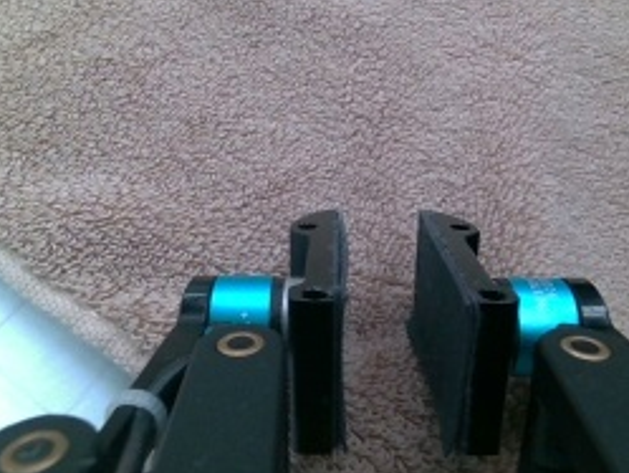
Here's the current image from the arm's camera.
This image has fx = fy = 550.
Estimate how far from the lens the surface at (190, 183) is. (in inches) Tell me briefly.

The camera is separated from the surface at (190, 183) by 4.6in.

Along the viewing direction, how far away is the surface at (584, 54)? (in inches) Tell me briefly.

Relative to the camera, the surface at (584, 54) sits at a depth of 6.4in.

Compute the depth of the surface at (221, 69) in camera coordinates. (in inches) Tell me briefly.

From the viewpoint of this photo, the surface at (221, 69) is 5.6in away.

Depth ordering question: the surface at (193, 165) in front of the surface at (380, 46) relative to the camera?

yes

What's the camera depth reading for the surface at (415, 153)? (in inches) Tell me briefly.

The surface at (415, 153) sits 5.0in from the camera.

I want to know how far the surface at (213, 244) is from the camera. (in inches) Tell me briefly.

In this image, the depth of the surface at (213, 244) is roughly 4.1in.

